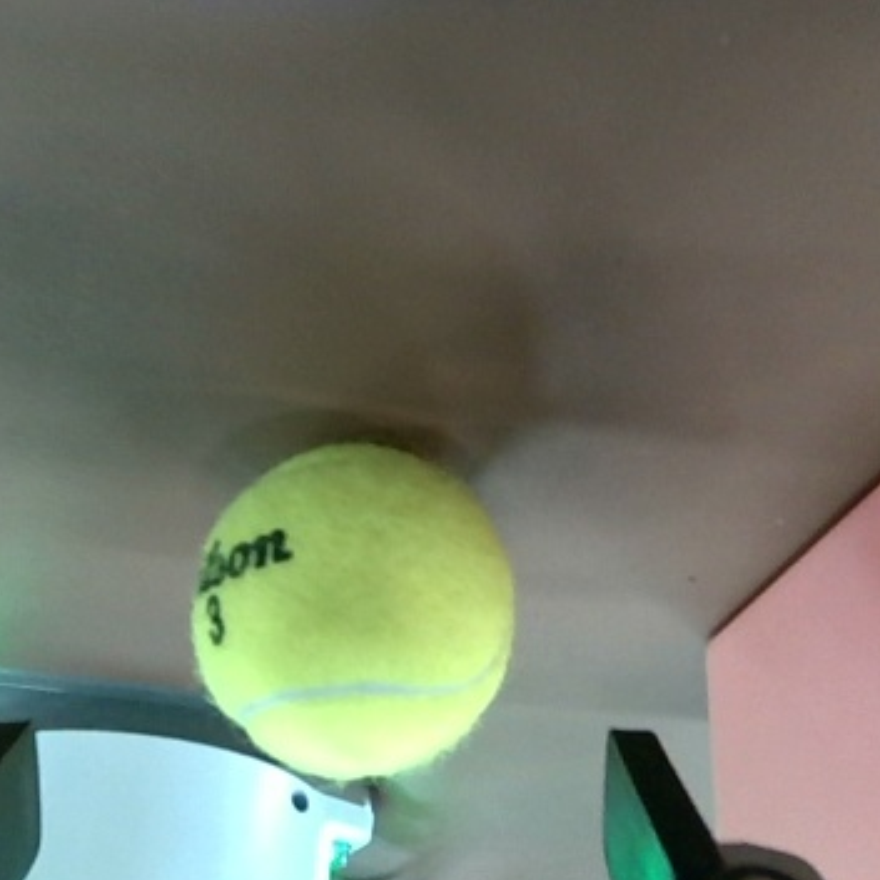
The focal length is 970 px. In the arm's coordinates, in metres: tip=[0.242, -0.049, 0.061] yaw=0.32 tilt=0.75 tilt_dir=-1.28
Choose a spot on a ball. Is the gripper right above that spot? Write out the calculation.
Ball: at (352, 607)
Spot straight below the gripper: (336, 665)
Gap right in the image ≈ 0.003 m
Gap up in the image ≈ 0.006 m
Image right, in the arm's axes = (cos(yaw), sin(yaw)) = (cos(0.32), sin(0.32)) = (0.949, 0.315)
Image up, in the arm's axes = (-sin(yaw), cos(yaw)) = (-0.315, 0.949)
Move = gap right × image right + gap up × image up = 0.003 × (0.949, 0.315) + 0.006 × (-0.315, 0.949) = (0.001, 0.007) m
Goal = tip + move = (0.242, -0.049) + (0.001, 0.007) = (0.243, -0.042) m
Length of the move = √(0.001² + 0.007²) = 0.007 m
Lined up (within 0.02 m)? 0.007 < 0.02, so yes
